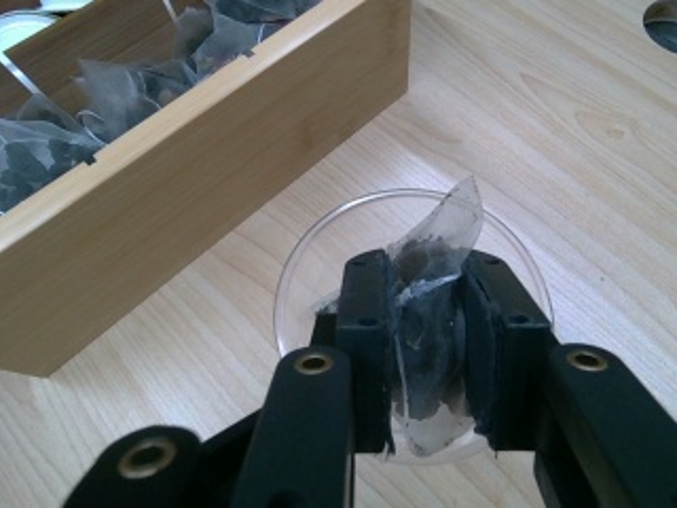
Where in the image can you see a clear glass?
(299, 278)

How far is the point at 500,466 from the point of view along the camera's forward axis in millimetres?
180

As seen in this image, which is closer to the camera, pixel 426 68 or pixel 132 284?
pixel 132 284

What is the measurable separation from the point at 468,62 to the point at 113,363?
24.4cm

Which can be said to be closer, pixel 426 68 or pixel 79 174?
pixel 79 174

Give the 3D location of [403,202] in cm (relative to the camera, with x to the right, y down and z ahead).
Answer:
(3.3, -2.6, 23.2)

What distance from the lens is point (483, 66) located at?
26.2 cm

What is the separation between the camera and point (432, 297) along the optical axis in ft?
0.295

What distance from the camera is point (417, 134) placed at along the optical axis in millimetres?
247

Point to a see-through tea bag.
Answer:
(432, 318)

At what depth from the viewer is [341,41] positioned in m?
0.195

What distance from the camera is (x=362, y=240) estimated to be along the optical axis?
0.226 meters

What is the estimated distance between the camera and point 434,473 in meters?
0.183

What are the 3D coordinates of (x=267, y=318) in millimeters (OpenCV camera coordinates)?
(-32, 30, 215)

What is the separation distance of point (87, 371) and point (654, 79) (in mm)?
332

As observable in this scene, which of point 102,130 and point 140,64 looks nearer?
point 102,130

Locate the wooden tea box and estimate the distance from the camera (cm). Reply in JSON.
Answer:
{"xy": [210, 159], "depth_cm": 19.1}

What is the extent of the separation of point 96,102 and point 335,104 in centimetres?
10.1

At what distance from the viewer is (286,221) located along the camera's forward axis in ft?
0.768

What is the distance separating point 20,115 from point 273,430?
20.1 cm
